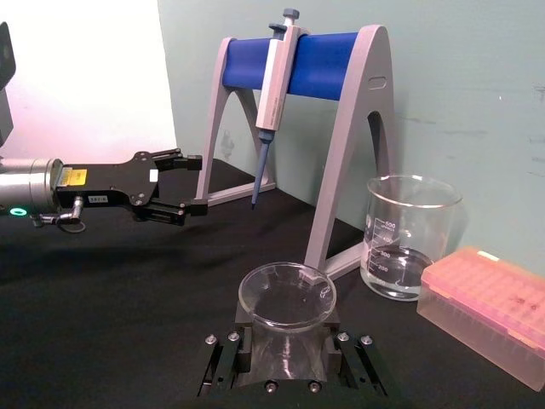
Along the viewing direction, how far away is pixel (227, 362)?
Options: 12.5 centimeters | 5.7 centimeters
12.5 centimeters
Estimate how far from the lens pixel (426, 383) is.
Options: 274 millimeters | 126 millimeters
274 millimeters
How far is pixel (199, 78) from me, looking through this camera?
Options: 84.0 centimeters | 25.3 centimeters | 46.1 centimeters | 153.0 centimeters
84.0 centimeters
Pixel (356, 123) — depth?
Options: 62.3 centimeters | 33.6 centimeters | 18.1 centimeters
33.6 centimeters
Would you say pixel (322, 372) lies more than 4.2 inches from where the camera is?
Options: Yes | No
Yes
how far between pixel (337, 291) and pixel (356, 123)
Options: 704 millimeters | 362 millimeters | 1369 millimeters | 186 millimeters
186 millimeters
